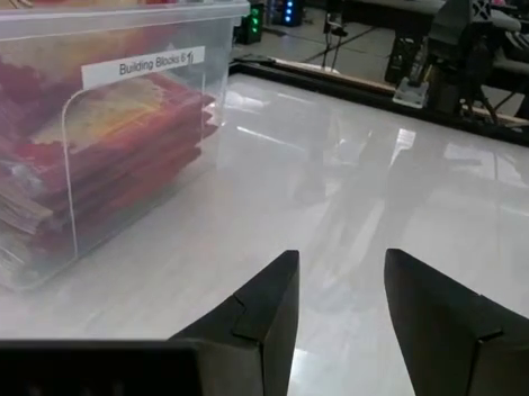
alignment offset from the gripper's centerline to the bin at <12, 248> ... 6.8 inches to the left, 1.3 inches down
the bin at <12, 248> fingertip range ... 7.6 inches
